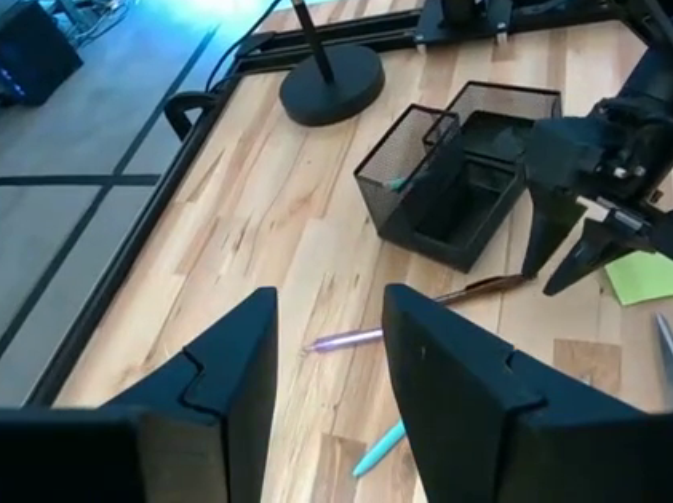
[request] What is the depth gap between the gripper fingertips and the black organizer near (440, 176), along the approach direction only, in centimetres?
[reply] Something like 41.8 centimeters.
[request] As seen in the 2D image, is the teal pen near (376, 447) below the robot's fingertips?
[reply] Yes.
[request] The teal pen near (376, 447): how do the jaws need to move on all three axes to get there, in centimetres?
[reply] You'd move 6.1 centimeters to the right, 25.7 centimeters down and 23.0 centimeters forward.
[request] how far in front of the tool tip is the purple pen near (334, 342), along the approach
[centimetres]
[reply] Approx. 32.5 centimeters.
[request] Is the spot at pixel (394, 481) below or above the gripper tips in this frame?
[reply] In the frame, the spot at pixel (394, 481) is below the gripper tips.
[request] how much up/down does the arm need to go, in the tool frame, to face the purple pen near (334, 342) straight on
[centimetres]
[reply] The purple pen near (334, 342) is 22.0 centimeters down.
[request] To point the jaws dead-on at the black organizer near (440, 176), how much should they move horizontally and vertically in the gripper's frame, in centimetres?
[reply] In the gripper's frame, pointing the fingers straight at the black organizer near (440, 176) calls for a shift of 14.5 centimeters to the right and 8.3 centimeters down.
